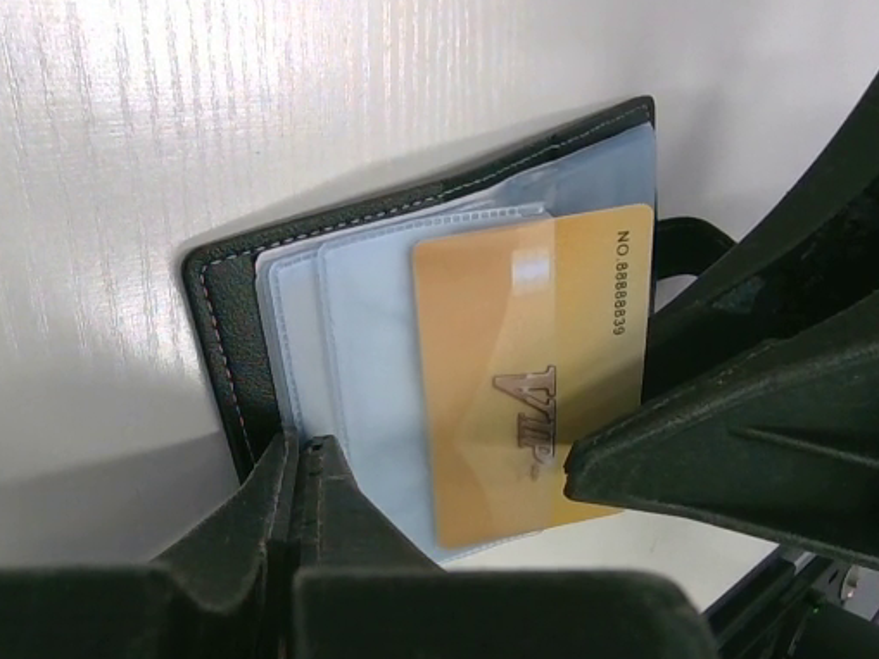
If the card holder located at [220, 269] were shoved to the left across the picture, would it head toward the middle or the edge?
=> The edge
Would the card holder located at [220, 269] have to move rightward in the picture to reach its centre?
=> Yes
